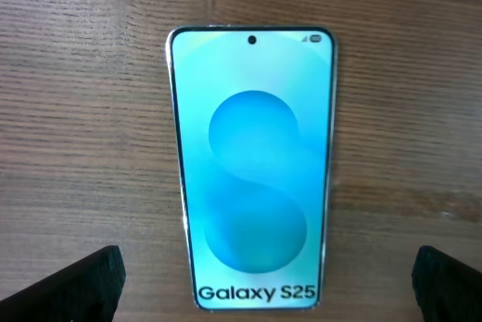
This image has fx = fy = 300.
Sideways adjustment for the phone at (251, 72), in inches? Format: JSON Count right as positive.
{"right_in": -0.3}
How far ahead of the fingertips is the phone, measured along the gripper's pointing direction, in inches? Format: JSON
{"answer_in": 2.4}
